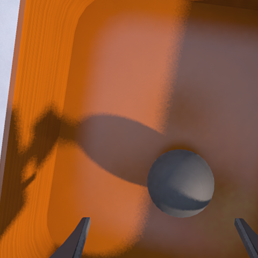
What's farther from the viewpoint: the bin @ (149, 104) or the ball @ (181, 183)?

The bin.

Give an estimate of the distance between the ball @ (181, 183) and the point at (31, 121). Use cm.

9.7 centimeters.

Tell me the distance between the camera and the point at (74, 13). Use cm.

17.7 centimeters.

